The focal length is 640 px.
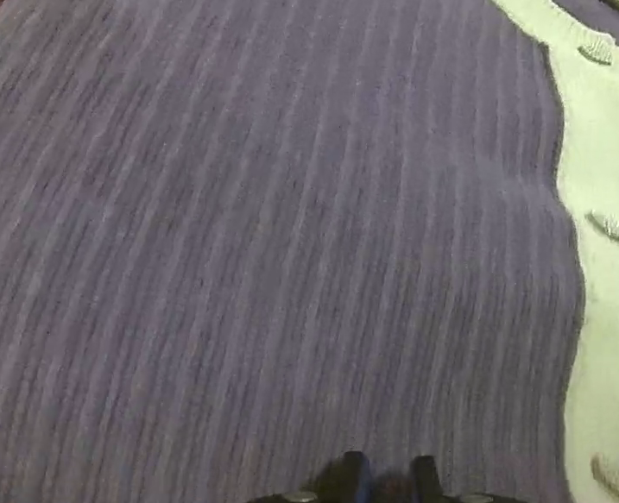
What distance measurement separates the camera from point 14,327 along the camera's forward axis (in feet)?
0.486

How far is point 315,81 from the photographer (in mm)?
222

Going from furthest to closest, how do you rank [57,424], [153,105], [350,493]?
[153,105] → [57,424] → [350,493]

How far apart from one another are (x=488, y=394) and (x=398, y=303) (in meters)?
0.041

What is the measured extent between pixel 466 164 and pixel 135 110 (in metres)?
0.120

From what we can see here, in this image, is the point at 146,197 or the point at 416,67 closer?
the point at 146,197

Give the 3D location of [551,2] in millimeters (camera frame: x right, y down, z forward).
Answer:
(124, -136, 309)

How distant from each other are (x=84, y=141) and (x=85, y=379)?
0.068 m

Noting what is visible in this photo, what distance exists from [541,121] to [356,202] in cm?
11.1

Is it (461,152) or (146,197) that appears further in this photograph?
(461,152)

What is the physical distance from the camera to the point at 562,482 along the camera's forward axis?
18.8 centimetres

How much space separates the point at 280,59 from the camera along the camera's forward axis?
0.219 m

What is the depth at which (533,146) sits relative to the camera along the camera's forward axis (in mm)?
254

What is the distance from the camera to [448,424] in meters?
0.183

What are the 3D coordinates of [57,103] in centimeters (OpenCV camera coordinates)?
(-7.5, -4.4, 17.6)

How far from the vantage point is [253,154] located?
199mm

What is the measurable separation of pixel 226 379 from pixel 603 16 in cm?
31.0

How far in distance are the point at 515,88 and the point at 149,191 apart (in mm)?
169

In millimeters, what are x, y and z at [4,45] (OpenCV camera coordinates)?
(-94, -64, 175)

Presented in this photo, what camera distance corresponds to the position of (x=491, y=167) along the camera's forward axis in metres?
0.239

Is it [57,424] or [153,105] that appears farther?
[153,105]

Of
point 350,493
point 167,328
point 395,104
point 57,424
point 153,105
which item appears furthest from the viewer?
point 395,104

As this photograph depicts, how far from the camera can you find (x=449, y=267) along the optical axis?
209 millimetres
